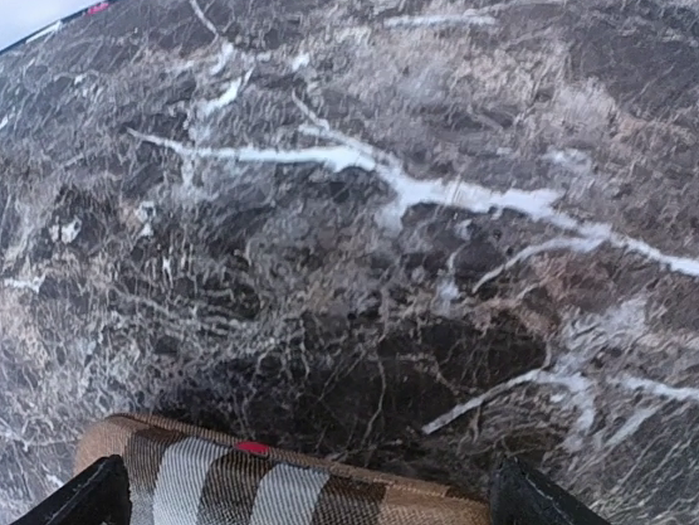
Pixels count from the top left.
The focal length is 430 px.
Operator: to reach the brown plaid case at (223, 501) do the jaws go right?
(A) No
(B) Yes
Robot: A
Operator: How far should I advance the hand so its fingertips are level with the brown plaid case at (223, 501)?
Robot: 7 millimetres
